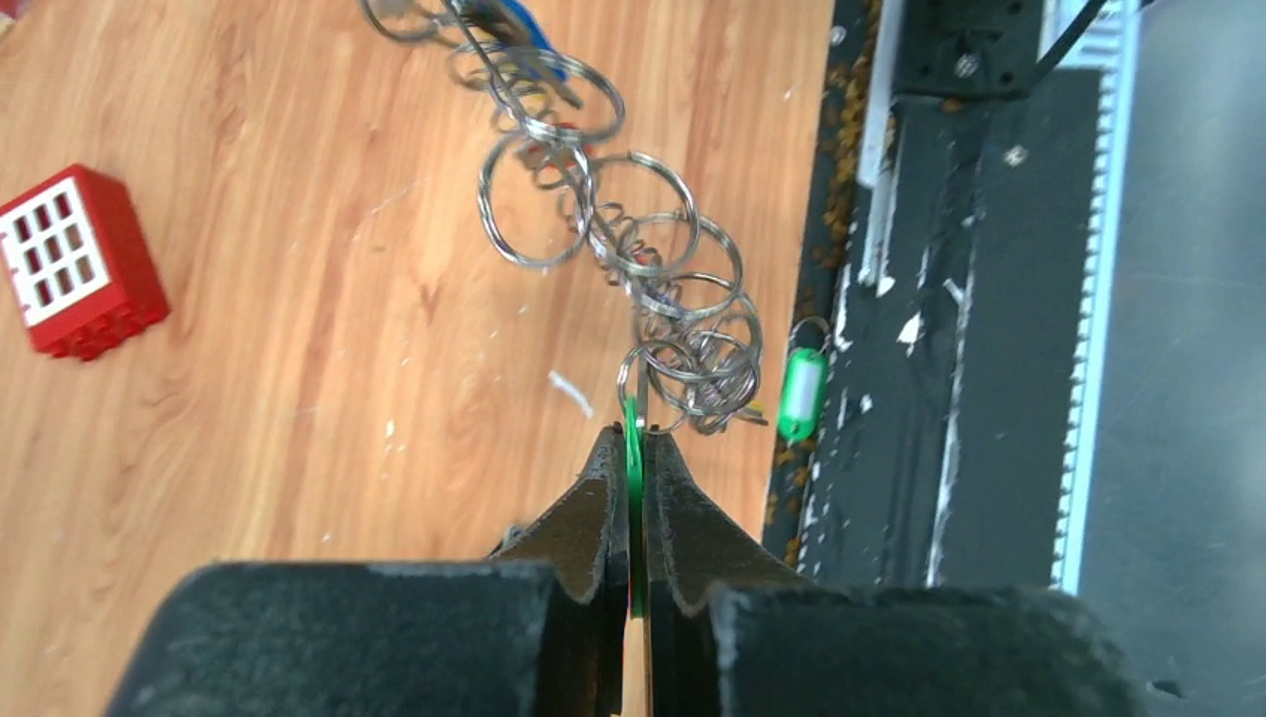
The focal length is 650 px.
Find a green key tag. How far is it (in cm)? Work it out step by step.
Position in the image: (806, 362)
Opposite edges: (794, 440), (811, 348)
Apparent size = √((811 - 794)² + (440 - 348)²) = 94 px
Actual size ≈ 5.0 cm
Distance = focal length · actual size / apparent size = 650 · 5.0 / 94 = 34.6 cm
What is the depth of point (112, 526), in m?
0.378
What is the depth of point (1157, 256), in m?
0.317
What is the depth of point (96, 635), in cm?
37.0
